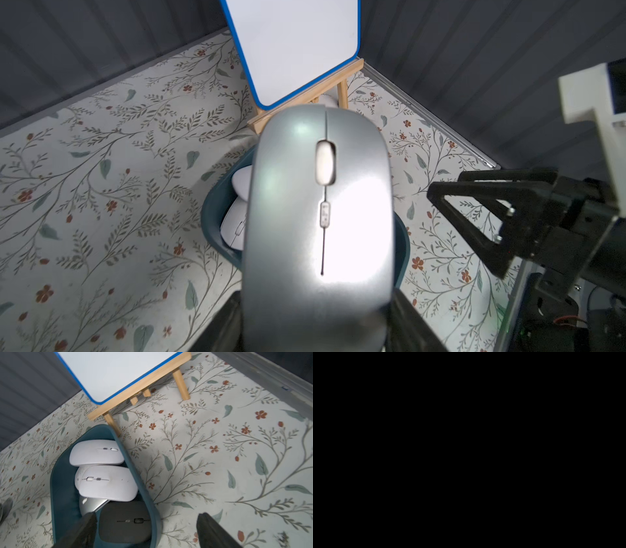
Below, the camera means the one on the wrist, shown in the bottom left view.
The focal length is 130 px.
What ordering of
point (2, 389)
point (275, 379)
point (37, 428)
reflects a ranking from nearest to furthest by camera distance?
point (275, 379) < point (2, 389) < point (37, 428)

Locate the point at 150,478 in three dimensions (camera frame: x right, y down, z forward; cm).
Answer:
(-1.4, 5.2, 26.1)

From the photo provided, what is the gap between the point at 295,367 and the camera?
0.851 feet

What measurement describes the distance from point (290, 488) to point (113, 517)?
269 mm

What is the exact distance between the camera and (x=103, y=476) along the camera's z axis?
0.792ft

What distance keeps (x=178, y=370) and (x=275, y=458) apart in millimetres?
211

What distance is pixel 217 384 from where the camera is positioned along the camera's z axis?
28.9cm

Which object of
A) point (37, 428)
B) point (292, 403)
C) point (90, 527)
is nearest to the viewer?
point (90, 527)

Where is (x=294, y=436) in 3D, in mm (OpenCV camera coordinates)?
(204, -19, 209)

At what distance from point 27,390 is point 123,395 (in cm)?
43.8

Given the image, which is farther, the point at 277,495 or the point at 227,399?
the point at 227,399

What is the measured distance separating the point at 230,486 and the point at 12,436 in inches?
31.70

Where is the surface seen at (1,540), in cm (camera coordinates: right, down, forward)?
(-42.0, 22.8, 33.7)

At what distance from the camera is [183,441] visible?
26.6 cm

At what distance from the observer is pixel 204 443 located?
9.85 inches

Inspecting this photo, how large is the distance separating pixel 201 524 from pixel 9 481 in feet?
2.103

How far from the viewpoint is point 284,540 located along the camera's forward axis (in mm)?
173

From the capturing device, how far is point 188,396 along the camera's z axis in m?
0.292

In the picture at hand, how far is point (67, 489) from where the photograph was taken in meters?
0.276

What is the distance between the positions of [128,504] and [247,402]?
279 millimetres

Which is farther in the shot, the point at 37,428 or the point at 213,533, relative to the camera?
the point at 37,428

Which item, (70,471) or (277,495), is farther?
(70,471)

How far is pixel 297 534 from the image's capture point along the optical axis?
172 mm
